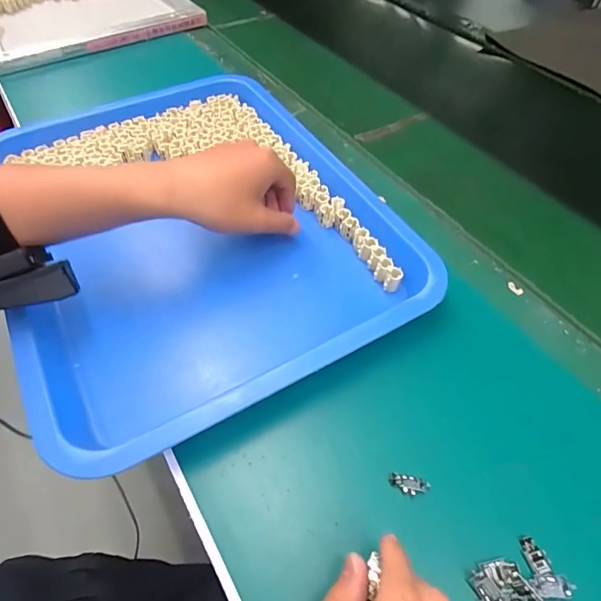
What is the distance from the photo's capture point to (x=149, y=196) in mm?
309

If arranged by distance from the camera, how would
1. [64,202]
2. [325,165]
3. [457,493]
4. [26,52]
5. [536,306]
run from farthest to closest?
[26,52] → [325,165] → [536,306] → [457,493] → [64,202]

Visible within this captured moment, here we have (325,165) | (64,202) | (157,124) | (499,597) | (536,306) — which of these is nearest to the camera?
(499,597)

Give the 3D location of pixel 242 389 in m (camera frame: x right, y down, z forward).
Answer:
(-0.041, 0.063, 0.298)

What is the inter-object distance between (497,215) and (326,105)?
1.110 feet

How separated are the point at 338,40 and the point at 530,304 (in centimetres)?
118.3

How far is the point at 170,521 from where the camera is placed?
2.774 ft

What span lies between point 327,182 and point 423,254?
0.143 metres

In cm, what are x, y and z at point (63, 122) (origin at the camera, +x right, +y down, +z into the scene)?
(-28.8, -21.7, 50.6)

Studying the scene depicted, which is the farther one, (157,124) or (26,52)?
(26,52)

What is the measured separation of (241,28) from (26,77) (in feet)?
1.282

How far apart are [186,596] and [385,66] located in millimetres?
1413

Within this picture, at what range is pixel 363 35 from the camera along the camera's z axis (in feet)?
4.117

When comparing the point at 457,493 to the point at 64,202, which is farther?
the point at 457,493

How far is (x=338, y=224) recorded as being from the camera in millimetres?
436

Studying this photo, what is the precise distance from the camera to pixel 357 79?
671mm

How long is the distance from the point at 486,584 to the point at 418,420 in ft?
0.415

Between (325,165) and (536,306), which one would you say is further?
(325,165)

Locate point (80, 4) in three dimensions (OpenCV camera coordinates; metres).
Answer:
(-0.453, -0.610, 0.857)

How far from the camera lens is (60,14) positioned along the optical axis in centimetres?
85.3

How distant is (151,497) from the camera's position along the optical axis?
33.92 inches

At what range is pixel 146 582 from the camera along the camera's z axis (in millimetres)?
412

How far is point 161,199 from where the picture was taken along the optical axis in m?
0.313
